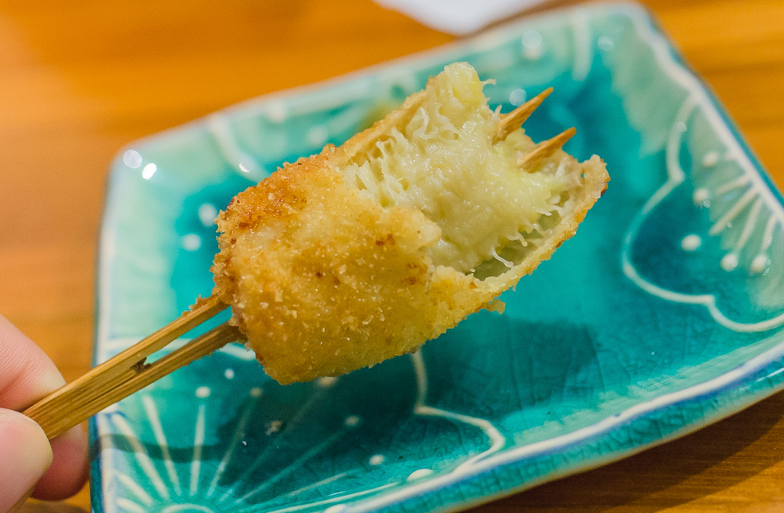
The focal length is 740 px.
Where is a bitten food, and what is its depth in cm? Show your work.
Position in the image: (394, 231)
Edge pixels: (232, 320), (598, 158)
Span in pixels = √((598 - 232)² + (320 - 158)²) = 400 px
True span ≈ 6.8 cm
Depth = focal length × true span / span in pixels = 740 × 6.8 / 400 = 12.6 cm
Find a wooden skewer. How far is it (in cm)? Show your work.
Position in the image: (143, 372)
Edge pixels: (44, 425), (551, 91)
Span in pixels = √((551 - 44)² + (425 - 91)²) = 607 px
True span ≈ 10.5 cm
Depth = focal length × true span / span in pixels = 740 × 10.5 / 607 = 12.8 cm
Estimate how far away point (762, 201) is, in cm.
14.3
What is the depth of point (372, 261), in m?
0.122
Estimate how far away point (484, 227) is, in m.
0.128
